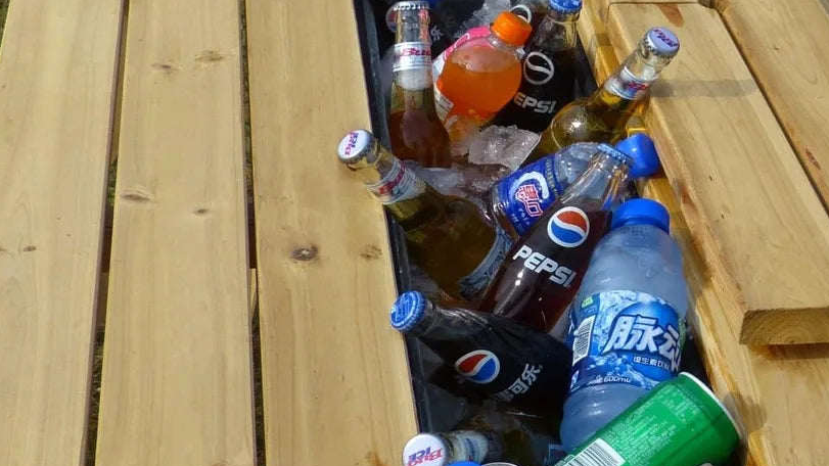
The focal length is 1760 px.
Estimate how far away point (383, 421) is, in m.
1.05
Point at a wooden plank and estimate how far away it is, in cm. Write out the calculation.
Position in the image: (746, 187)
Opposite edges: (651, 6), (826, 340)
Size in pixels = √((826 − 651)² + (340 − 6)²) = 377 px
Actual size ≈ 24.7 cm
Depth = focal length × actual size / size in pixels = 1760 × 24.7 / 377 = 115.3 cm
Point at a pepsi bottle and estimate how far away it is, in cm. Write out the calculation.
Position in the image: (559, 246)
Opposite edges: (512, 318), (623, 152)
Size in pixels = √((623 − 512)² + (318 − 152)²) = 200 px
Actual size ≈ 13.5 cm
Depth = focal length × actual size / size in pixels = 1760 × 13.5 / 200 = 118.8 cm
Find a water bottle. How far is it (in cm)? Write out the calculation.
Position in the image: (625, 321)
Opposite edges: (573, 448), (657, 202)
Size in pixels = √((657 − 573)² + (448 − 202)²) = 260 px
Actual size ≈ 16.6 cm
Depth = focal length × actual size / size in pixels = 1760 × 16.6 / 260 = 112.4 cm
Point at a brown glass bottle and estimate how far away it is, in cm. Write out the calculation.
Position in the image: (430, 220)
Opposite edges: (344, 136), (490, 279)
Size in pixels = √((490 − 344)² + (279 − 136)²) = 204 px
Actual size ≈ 14.1 cm
Depth = focal length × actual size / size in pixels = 1760 × 14.1 / 204 = 121.6 cm
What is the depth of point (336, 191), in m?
1.19
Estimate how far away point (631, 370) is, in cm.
110.9
